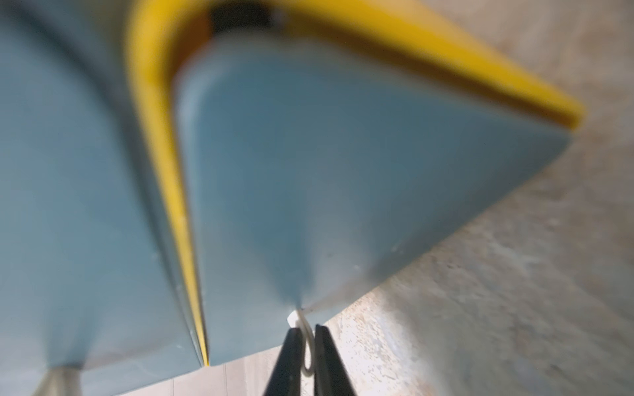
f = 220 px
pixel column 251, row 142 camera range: 4 centimetres
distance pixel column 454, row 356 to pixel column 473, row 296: 2 centimetres
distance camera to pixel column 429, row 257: 8 centimetres
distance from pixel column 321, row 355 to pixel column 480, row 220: 6 centimetres
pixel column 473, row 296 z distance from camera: 7 centimetres
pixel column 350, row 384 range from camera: 6 centimetres
